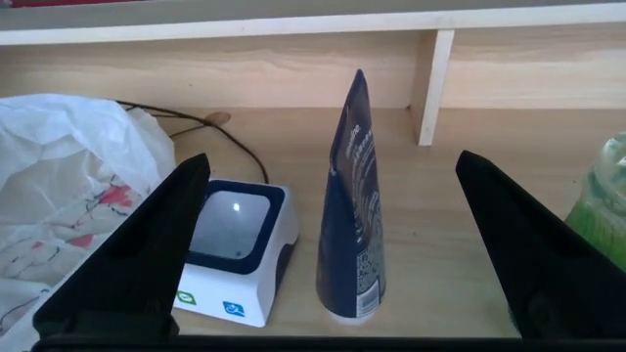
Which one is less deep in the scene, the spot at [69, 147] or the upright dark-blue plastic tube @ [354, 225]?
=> the upright dark-blue plastic tube @ [354, 225]
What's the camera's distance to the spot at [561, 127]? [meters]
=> about 0.452 m
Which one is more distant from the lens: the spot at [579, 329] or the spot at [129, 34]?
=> the spot at [129, 34]
